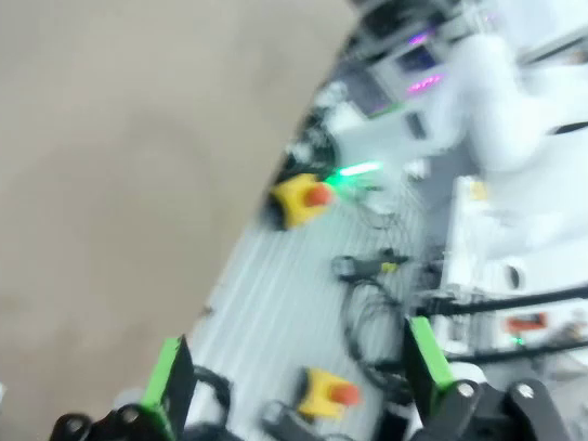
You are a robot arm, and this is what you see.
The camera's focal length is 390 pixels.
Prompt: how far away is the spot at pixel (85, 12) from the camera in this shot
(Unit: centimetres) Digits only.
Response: 37.6

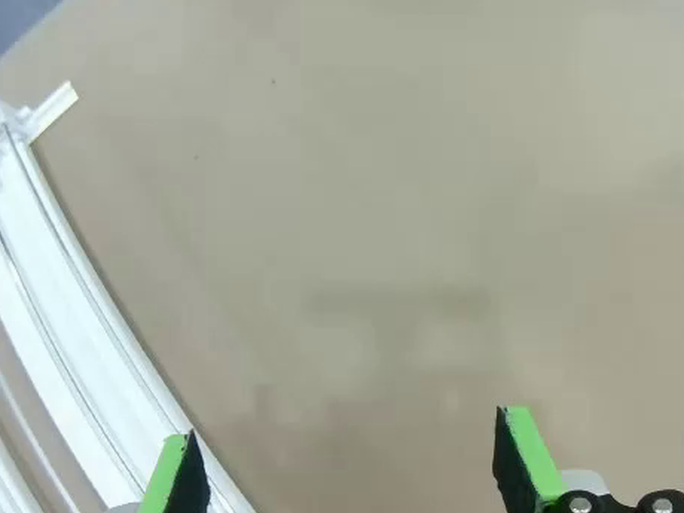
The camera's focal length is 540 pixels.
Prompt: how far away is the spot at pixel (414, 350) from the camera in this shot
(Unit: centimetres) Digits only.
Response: 23.9

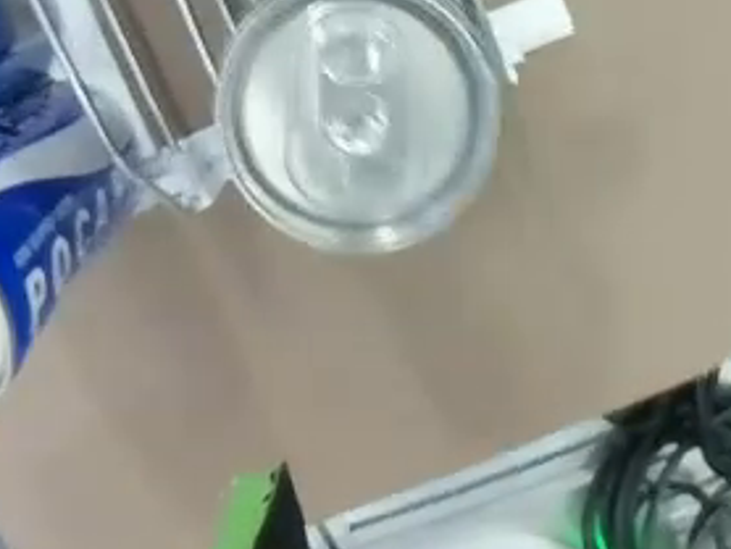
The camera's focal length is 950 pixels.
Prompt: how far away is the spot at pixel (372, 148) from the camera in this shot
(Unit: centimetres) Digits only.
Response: 18.3

